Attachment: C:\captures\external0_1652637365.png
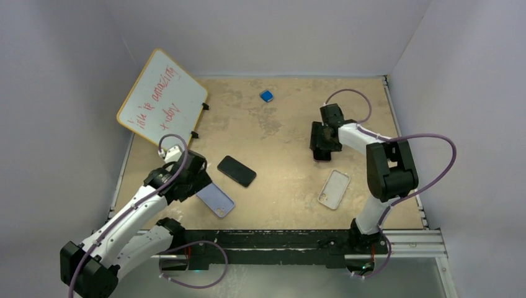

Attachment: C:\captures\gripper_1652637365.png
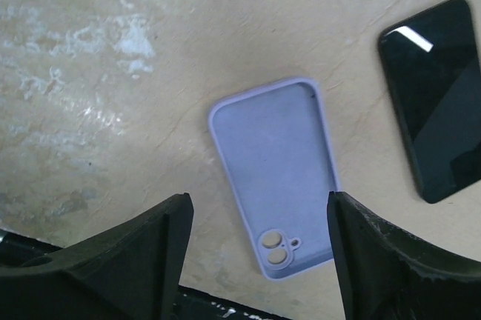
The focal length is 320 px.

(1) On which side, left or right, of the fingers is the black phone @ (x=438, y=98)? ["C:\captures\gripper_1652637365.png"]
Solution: Right
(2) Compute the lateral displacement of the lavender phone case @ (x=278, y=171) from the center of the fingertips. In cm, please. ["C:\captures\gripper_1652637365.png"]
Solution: Right by 0.8 centimetres
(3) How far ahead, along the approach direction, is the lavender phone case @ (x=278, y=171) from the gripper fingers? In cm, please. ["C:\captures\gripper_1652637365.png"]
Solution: 6.1 centimetres
